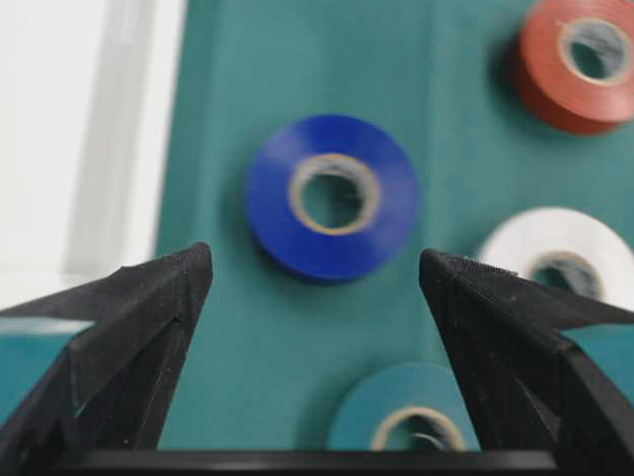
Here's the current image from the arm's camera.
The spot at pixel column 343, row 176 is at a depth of thirty centimetres.
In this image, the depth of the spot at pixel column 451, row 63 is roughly thirty-two centimetres.
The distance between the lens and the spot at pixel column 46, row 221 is twenty-seven centimetres.
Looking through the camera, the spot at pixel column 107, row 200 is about twenty-eight centimetres away.
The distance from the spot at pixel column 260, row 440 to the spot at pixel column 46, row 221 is thirteen centimetres.
